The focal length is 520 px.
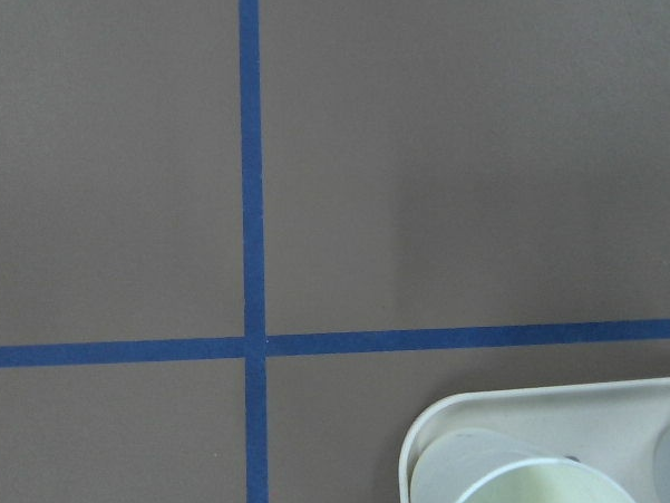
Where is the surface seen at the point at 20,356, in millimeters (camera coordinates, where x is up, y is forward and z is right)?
(-49, 245, -148)

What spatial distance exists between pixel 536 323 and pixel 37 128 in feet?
0.865

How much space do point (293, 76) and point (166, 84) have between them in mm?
63

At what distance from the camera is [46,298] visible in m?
0.248

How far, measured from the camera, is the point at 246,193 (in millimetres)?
256

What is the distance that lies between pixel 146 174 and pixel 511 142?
0.183 m

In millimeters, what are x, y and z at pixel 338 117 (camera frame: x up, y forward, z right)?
(67, 261, 2)

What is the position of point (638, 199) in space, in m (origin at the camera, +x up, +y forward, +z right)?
(0.027, 0.263, 0.155)

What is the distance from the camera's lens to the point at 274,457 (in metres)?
0.245

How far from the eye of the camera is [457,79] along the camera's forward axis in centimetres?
26.5

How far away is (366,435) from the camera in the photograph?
247 millimetres

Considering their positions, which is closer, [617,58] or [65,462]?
[65,462]

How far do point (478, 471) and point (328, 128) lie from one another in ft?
0.552

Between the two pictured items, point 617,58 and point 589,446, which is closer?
point 589,446

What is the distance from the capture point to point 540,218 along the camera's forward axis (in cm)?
26.0

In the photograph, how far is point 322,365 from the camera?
0.250 meters

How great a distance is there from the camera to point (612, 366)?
25.5 centimetres

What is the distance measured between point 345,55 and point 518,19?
0.094 metres

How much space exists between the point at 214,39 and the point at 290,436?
0.654ft

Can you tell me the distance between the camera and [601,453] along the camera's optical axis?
0.249 metres
